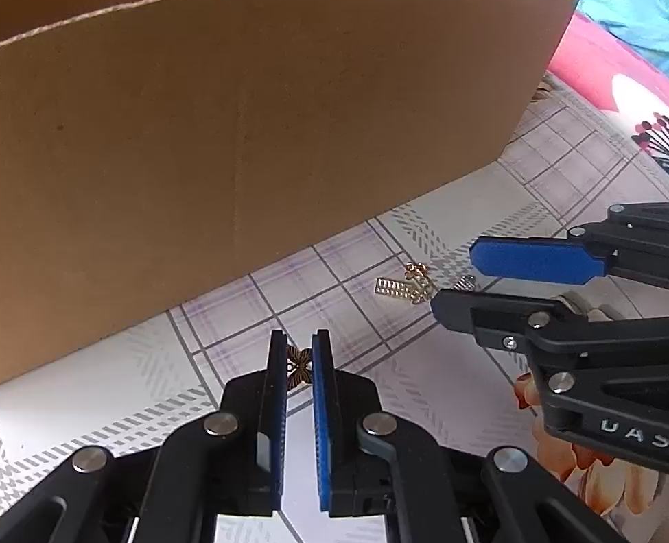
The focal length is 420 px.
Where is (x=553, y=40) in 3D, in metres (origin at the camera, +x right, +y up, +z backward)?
(0.105, 0.104, -0.155)

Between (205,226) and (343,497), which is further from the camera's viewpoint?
(205,226)

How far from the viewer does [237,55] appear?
7.7 centimetres

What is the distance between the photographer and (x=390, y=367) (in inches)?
5.90

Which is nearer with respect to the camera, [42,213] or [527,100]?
[42,213]

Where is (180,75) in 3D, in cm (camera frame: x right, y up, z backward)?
(-3.0, 3.8, -7.2)

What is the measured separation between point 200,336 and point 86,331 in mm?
40

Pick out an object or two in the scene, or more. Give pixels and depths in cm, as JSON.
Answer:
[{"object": "cardboard box", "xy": [159, 133], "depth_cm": 8.1}, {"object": "small gold butterfly charm", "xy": [298, 365], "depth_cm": 13.5}]

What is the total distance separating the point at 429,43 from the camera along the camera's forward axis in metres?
0.108

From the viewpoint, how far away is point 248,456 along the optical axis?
0.074 meters

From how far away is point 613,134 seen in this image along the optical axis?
0.253m

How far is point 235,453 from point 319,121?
0.281 feet

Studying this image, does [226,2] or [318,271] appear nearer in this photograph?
[226,2]

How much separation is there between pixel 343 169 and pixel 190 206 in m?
0.055

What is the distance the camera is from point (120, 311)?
12.5 cm

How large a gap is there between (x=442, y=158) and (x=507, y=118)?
0.162 ft

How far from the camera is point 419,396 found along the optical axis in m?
0.145

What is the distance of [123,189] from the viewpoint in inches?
3.43
